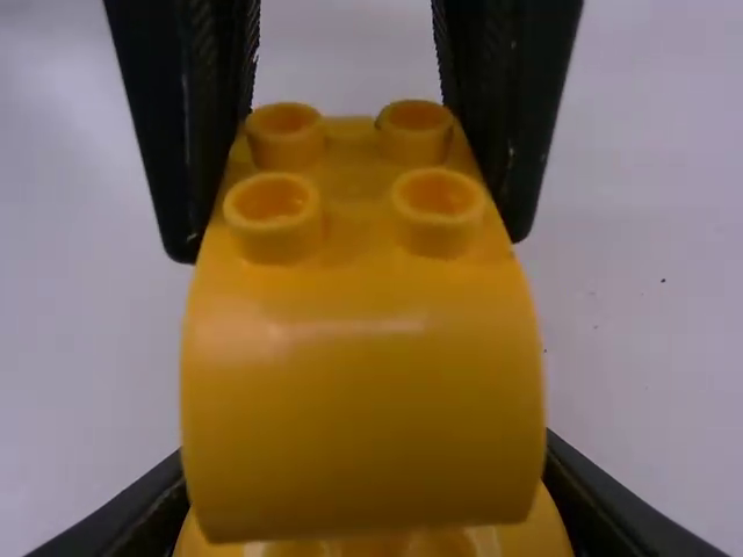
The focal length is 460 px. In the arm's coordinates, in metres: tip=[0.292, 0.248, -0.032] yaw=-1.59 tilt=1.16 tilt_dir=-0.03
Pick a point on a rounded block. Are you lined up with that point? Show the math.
Rounded block: pixel (360, 335)
Spot straight below the gripper: (376, 450)
Offset right in the image ≈ -0.003 m
Offset up in the image ≈ -0.011 m (measured in the arm's xy plane; from this camera angle, the point appears above the landing spot)
Image right, in the arm's axes = (cos(yaw), sin(yaw)) = (cos(-1.59), sin(-1.59)) = (-0.019, -1.000)
Image up, in the arm's axes = (-sin(yaw), cos(yaw)) = (1.000, -0.019)
Move = offset right * image right + offset up * image up = -0.003 * (-0.019, -1.000) + (-0.011) * (1.000, -0.019) = (-0.011, 0.003) m
Target = tip + move = (0.292, 0.248) + (-0.011, 0.003) = (0.281, 0.251) m
Distance to move = sqrt((-0.011)^2 + 0.003^2) = 0.011 m
Lined up (within 0.02 m)? 0.011 < 0.02, so yes
